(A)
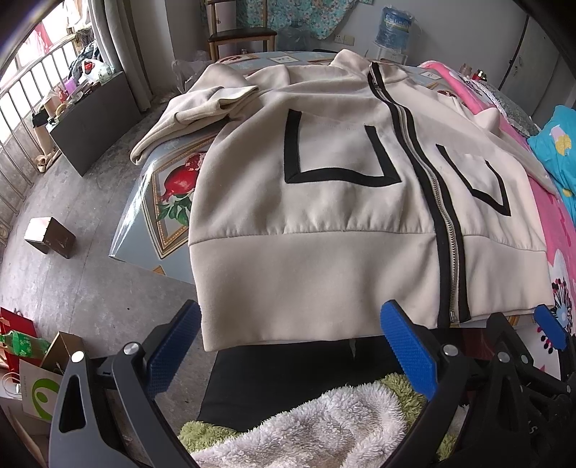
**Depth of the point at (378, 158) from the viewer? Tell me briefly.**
The depth of the point at (378, 158) is 221 millimetres.

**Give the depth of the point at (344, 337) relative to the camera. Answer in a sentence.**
The camera is separated from the point at (344, 337) by 156 millimetres.

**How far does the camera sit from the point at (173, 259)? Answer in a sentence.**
In this image, the depth of the point at (173, 259) is roughly 181 millimetres.

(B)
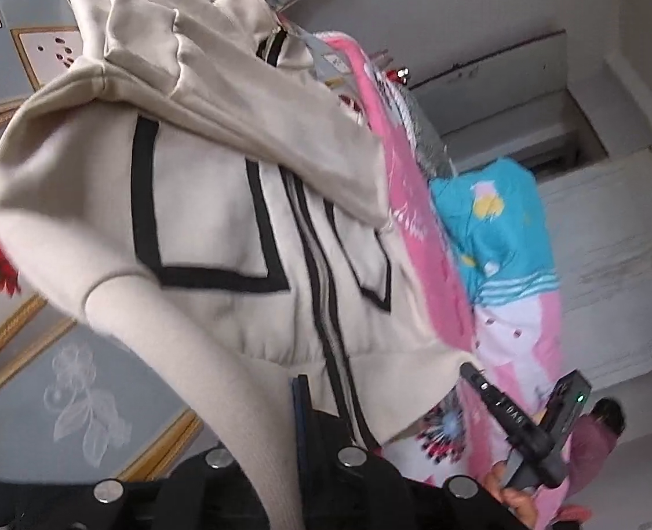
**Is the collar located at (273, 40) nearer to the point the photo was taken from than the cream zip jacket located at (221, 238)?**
No

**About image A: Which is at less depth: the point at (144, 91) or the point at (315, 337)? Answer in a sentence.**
Of the point at (144, 91) and the point at (315, 337), the lower depth value goes to the point at (315, 337).

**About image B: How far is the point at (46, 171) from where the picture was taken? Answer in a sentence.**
Along the camera's viewing axis, the point at (46, 171) is 124 millimetres out.

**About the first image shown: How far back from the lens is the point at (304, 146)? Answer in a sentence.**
The camera is separated from the point at (304, 146) by 230 millimetres.

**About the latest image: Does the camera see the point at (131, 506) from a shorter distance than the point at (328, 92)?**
Yes

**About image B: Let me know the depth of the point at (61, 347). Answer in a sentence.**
Relative to the camera, the point at (61, 347) sits at a depth of 123 millimetres.

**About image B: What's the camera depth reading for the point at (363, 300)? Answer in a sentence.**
Seen from the camera, the point at (363, 300) lies at a depth of 344 millimetres.

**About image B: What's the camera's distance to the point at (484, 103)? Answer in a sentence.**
The point at (484, 103) appears at a camera distance of 2681 millimetres.

